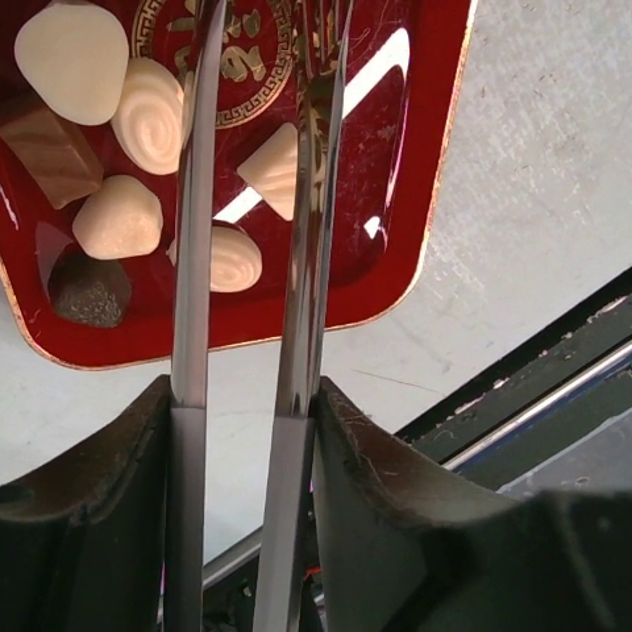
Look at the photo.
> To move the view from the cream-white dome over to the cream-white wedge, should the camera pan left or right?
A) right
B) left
A
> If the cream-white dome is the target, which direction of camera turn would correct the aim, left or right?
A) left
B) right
A
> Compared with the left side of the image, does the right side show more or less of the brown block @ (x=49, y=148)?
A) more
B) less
B
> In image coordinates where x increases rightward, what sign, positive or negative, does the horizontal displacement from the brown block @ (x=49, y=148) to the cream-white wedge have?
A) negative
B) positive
B
